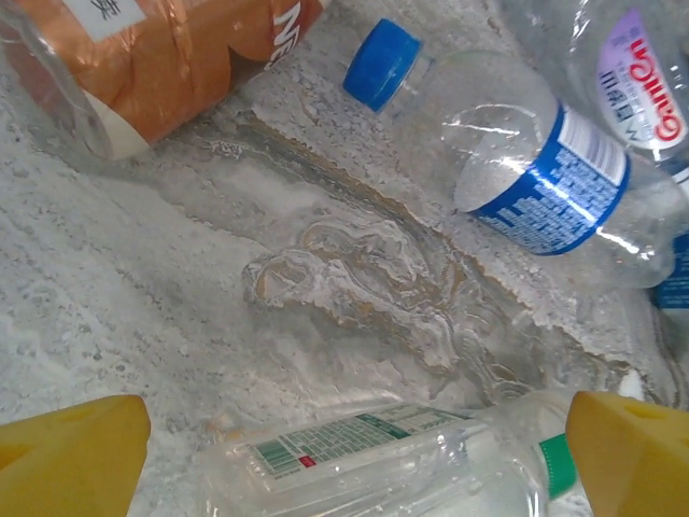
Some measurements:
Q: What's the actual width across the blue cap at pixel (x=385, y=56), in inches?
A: About 0.7 inches.
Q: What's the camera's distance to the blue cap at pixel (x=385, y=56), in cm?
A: About 15.1 centimetres.
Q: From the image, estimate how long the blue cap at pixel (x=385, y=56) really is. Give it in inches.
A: About 1.2 inches.
